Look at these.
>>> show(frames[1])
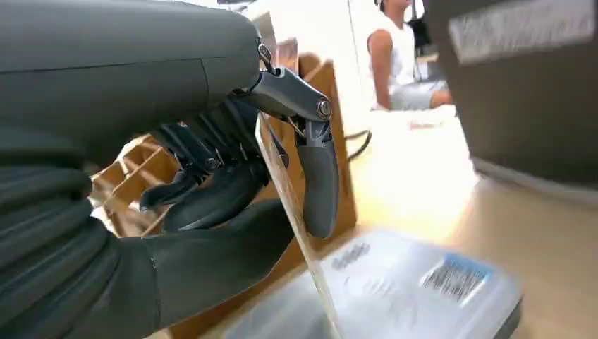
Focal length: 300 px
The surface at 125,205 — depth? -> 22.1 cm
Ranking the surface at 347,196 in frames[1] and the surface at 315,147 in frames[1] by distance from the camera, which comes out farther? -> the surface at 347,196 in frames[1]
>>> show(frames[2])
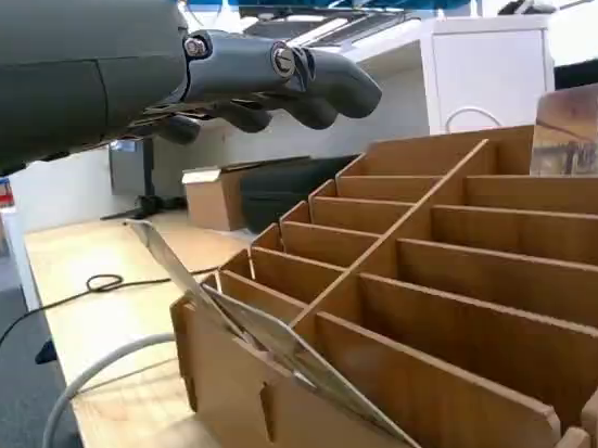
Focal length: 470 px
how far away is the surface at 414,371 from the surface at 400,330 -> 4.2 cm
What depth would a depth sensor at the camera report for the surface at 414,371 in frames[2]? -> 14.3 cm
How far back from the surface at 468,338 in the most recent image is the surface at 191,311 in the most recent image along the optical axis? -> 8.8 cm
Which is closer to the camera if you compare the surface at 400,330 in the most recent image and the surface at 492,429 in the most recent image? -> the surface at 492,429 in the most recent image
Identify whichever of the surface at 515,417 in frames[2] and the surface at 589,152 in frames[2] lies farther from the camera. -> the surface at 589,152 in frames[2]
